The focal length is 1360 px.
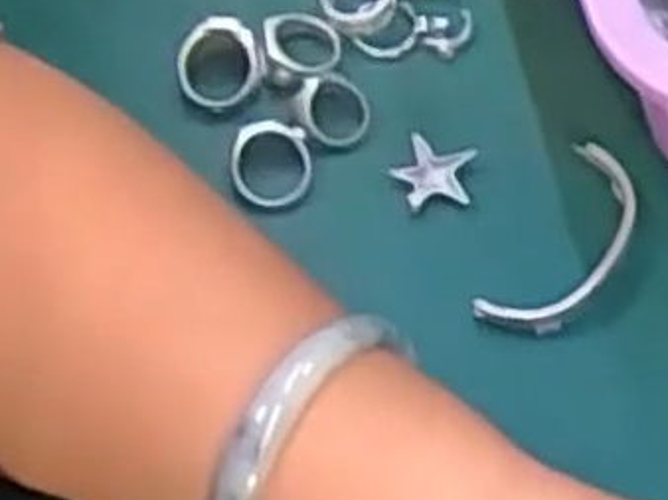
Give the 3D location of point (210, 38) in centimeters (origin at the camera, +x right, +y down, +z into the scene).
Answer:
(-3.6, -6.3, 40.5)

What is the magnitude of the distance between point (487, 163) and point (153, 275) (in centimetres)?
12.9

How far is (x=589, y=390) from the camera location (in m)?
0.37

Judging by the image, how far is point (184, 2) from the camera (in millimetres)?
424

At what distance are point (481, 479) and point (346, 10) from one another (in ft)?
0.64

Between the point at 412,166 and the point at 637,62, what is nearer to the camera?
the point at 637,62

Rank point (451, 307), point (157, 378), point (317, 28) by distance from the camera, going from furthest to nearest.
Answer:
point (317, 28) > point (451, 307) > point (157, 378)

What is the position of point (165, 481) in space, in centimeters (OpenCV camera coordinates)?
(-3.7, 5.1, 30.7)

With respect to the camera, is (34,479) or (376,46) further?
(376,46)

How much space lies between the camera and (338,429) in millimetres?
282

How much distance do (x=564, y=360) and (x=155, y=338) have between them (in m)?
0.13

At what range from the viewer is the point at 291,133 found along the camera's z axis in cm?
39.5

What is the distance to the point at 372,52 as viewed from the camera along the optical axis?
0.41 metres

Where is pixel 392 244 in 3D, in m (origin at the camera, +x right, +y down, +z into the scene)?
(0.017, -0.002, 0.385)

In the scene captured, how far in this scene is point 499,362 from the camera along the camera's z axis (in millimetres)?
371

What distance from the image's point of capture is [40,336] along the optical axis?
0.30 meters

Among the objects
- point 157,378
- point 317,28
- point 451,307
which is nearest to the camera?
point 157,378

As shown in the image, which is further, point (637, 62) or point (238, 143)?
point (238, 143)

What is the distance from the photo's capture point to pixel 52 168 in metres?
0.32

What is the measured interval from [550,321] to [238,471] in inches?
4.79

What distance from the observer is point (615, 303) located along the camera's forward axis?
379mm

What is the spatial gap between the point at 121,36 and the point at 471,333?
14.2 cm
